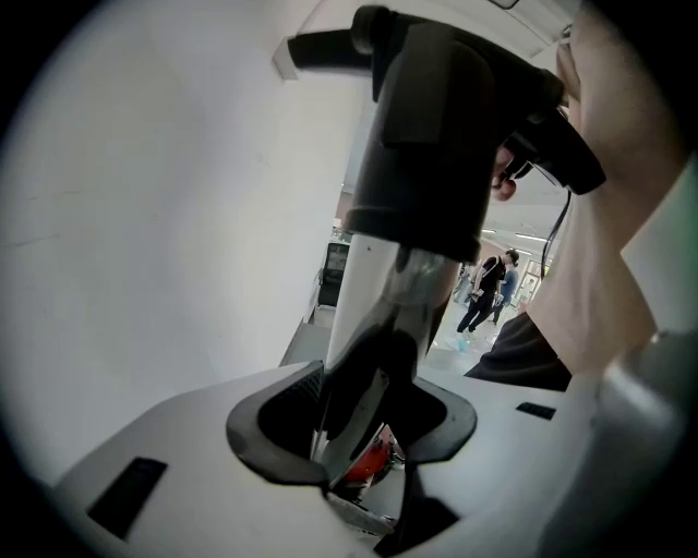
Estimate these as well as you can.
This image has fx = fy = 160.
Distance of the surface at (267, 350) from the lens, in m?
0.678 meters, roughly.
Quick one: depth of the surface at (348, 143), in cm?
Roughly 148.8 centimeters.
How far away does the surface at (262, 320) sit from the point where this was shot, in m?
Looks like 0.571 meters.
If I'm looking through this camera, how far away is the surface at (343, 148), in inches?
49.6 inches, roughly.
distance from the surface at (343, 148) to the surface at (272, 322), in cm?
Approximately 152.0 centimeters.
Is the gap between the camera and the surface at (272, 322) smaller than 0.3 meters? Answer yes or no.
No.
